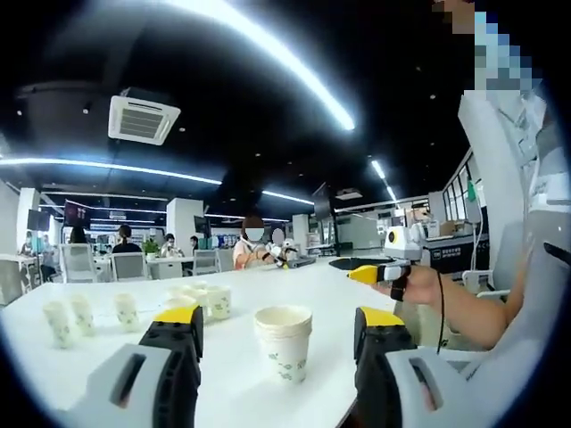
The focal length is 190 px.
Of pixel (405,168) and pixel (367,148), the one sitting further away is pixel (405,168).
The z-distance from the camera to pixel (296,174) is 15 feet.
The camera depth at pixel (163,200) is 16 feet.
Pixel (214,203) appears at a camera distance of 20 feet.
In this image, the depth of pixel (216,196) is roughly 18 feet.
Looking through the camera, pixel (186,204) is about 18 feet away.
